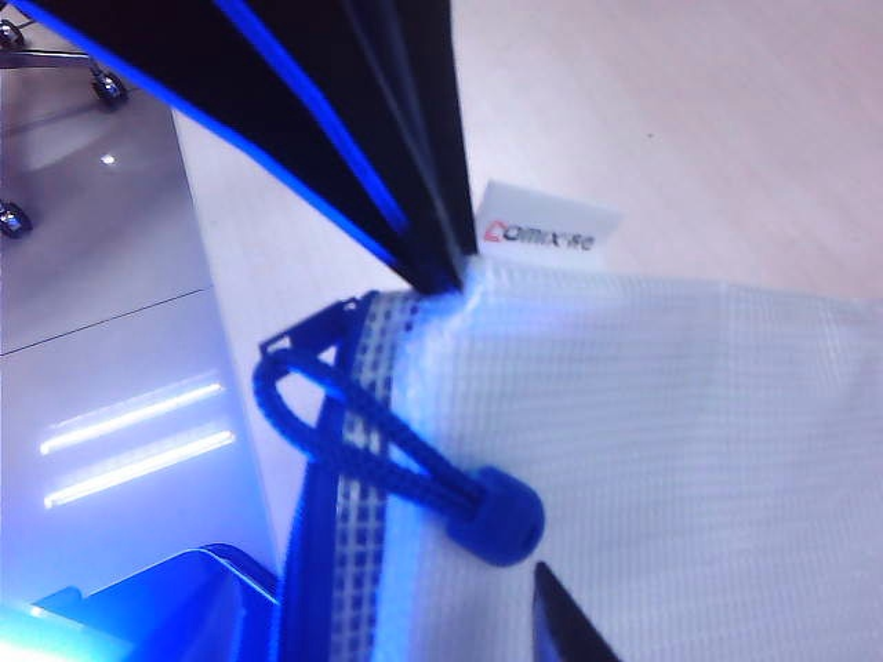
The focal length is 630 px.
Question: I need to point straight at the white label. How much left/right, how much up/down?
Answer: Right 1.9 centimeters and up 4.4 centimeters.

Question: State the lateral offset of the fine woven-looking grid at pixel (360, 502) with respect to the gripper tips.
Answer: Left 0.5 centimeters.

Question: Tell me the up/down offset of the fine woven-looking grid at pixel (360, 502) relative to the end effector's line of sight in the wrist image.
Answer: Up 0.7 centimeters.

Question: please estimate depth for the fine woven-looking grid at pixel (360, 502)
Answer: 9.9 centimeters.

